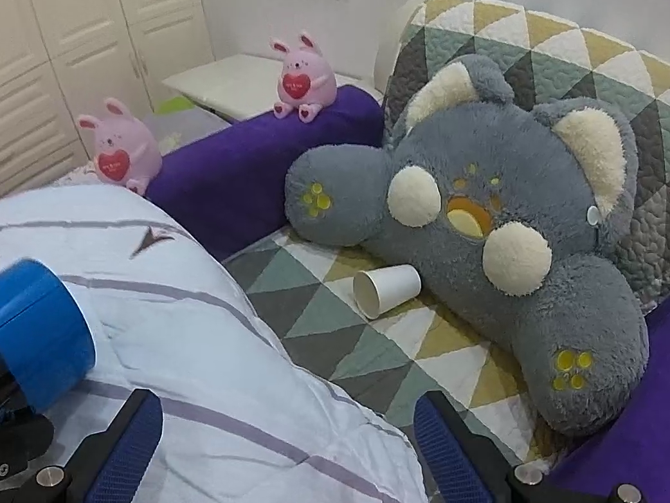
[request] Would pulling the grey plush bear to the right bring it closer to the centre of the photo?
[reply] no
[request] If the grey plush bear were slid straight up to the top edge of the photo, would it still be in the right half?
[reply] yes
